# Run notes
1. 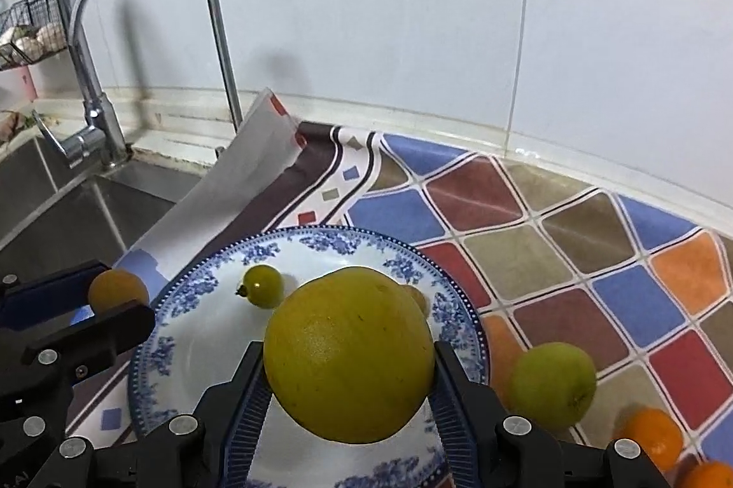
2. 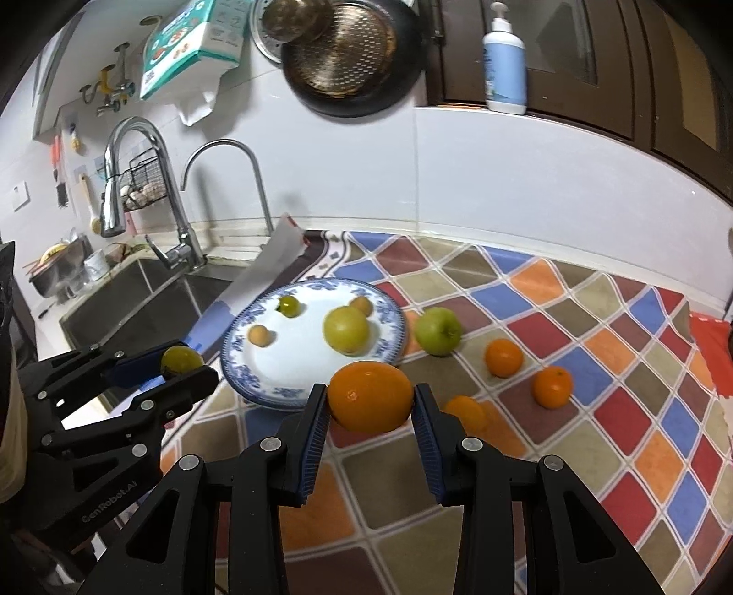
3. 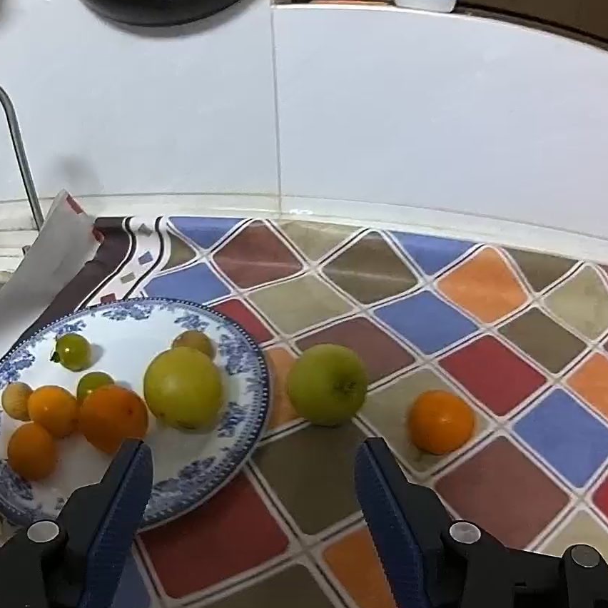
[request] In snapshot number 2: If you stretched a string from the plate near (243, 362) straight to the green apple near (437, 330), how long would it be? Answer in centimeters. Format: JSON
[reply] {"result_cm": 21.3}
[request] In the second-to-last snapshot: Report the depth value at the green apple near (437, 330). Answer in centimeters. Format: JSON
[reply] {"result_cm": 26.9}
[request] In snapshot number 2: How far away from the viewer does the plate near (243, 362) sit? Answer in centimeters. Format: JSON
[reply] {"result_cm": 29.3}
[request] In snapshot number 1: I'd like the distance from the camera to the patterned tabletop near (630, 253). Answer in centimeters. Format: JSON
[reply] {"result_cm": 27.4}
